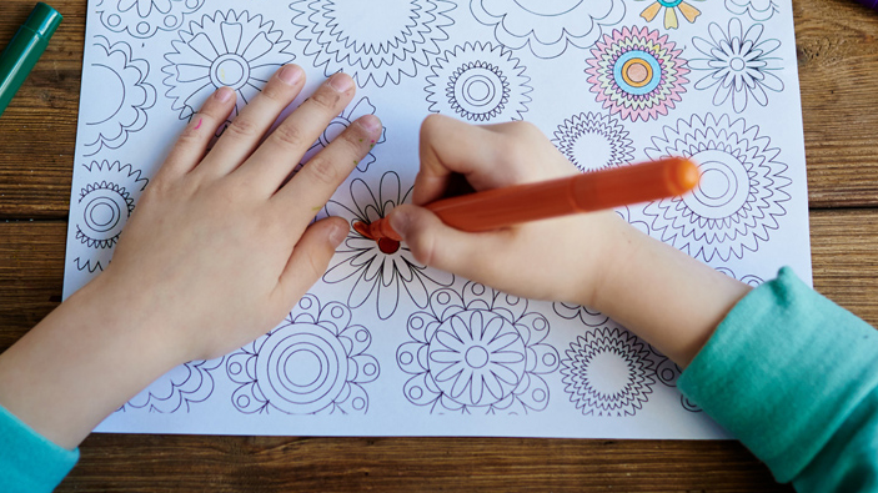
what is distance between the surface at (231, 342) and the coloring page near (463, 63)
[mm] Answer in a sentence.
I'd say 153 mm.
At what distance from the camera does the coloring page near (463, 63) appear? [mm] Tell me briefly.
Looks like 376 mm.
Depth estimate for the surface at (237, 71), please. [mm] Tell me briefly.
Around 377 mm.
The surface at (231, 342) — depth? [mm] Tell me briefly.
346 mm, roughly.
